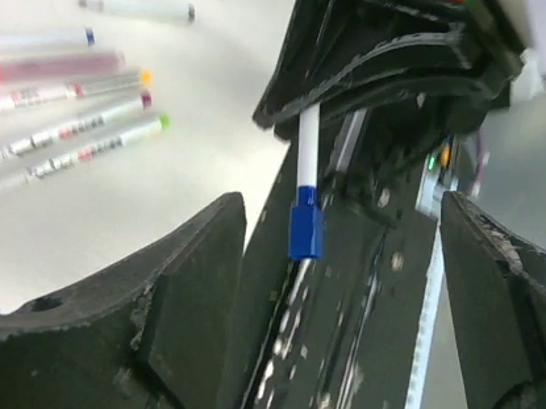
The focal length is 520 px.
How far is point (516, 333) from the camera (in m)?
0.08
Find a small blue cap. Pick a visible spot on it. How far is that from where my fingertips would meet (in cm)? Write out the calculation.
Where the fingertips would meet: at (340, 203), depth: about 14.9 cm
Small blue cap: at (307, 216), depth: about 23.4 cm
Ahead = object depth - fingertip depth = 23.4 - 14.9 = 8.5 cm
Right of the fingertips: about -1.7 cm
Down from the fingertips: about 1.7 cm
Straight-line distance = sqrt(ahead^2 + right^2 + down^2) = sqrt(8.5^2 + (-1.7)^2 + 1.7^2) = 8.8 cm
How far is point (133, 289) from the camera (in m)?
0.08
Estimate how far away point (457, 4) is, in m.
0.19
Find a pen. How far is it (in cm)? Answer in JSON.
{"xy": [123, 108], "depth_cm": 35.8}
